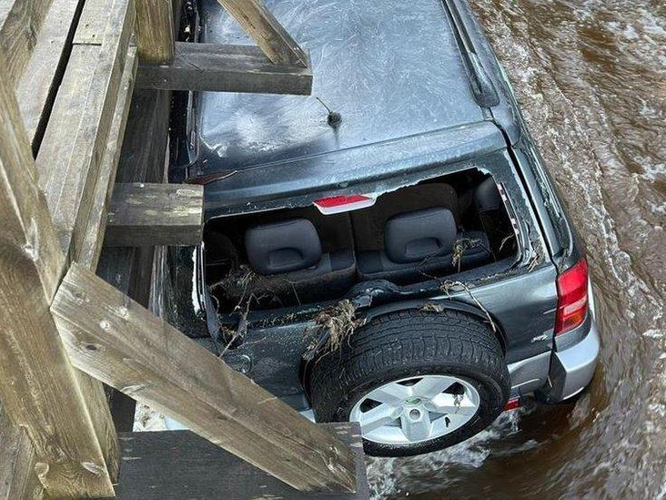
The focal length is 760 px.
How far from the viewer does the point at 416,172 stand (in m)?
2.98

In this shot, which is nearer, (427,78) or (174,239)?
(174,239)

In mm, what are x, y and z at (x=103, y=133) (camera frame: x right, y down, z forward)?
(-646, -327, 2129)

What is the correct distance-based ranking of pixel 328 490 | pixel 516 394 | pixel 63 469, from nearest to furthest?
pixel 63 469
pixel 328 490
pixel 516 394

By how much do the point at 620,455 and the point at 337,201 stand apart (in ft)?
7.34

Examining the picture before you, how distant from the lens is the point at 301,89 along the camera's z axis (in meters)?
3.24

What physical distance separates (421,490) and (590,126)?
11.2 feet

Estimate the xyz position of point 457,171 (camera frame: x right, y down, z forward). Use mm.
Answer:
(498, -314, 3023)

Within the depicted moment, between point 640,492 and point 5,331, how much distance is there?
3.42 metres

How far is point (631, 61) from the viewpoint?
261 inches

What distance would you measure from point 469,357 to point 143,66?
1.81 m

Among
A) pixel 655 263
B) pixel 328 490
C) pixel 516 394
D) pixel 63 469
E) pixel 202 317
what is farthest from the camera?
pixel 655 263

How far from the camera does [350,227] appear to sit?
11.9ft

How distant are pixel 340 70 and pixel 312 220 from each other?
2.35 ft

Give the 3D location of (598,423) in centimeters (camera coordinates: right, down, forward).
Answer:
(146, 96, 415)

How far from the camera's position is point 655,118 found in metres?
6.01

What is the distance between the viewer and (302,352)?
3203 mm

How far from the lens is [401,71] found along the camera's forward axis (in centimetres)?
341

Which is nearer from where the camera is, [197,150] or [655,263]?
[197,150]

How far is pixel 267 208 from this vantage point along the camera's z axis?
3003 mm

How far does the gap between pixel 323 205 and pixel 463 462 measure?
6.18 ft

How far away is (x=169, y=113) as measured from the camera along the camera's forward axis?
364cm

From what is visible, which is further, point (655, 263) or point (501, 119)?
point (655, 263)
